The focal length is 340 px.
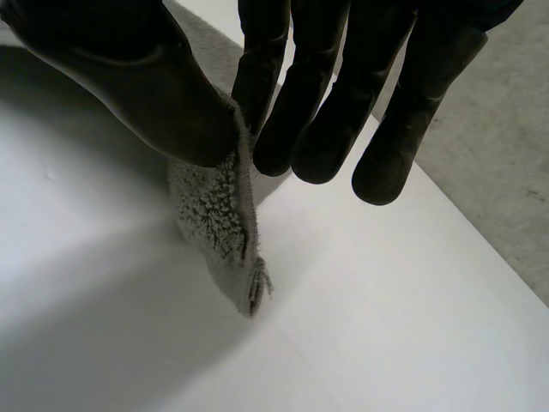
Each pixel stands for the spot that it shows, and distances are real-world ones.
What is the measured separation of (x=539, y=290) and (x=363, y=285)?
47.6 centimetres

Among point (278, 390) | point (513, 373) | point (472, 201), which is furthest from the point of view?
point (472, 201)

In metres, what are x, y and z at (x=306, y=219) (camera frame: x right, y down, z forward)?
(0.035, 0.016, 0.336)

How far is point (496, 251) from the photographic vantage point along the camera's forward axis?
61.2 cm

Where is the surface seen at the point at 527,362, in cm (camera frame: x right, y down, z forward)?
(32.9, 20.5, 43.0)

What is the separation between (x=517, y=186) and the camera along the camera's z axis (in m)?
0.58

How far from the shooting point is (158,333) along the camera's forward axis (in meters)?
0.19

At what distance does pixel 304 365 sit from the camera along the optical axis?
237 mm

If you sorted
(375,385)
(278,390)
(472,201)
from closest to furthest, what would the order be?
(278,390) → (375,385) → (472,201)

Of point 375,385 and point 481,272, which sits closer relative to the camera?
point 375,385

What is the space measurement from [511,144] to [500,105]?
7.0cm

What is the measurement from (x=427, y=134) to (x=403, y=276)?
368mm

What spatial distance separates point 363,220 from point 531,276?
16.56 inches

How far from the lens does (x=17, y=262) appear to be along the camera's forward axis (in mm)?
176

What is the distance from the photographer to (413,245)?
441mm

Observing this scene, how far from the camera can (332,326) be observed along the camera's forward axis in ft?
0.90

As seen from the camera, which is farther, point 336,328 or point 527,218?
point 527,218

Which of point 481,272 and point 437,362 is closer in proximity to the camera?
point 437,362

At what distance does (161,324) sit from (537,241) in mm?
650

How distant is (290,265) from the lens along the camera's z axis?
28.7 centimetres

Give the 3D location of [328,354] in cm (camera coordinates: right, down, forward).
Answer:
(4.3, 11.4, 25.4)

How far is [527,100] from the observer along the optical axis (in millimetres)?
543

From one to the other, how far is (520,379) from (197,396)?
0.41 metres
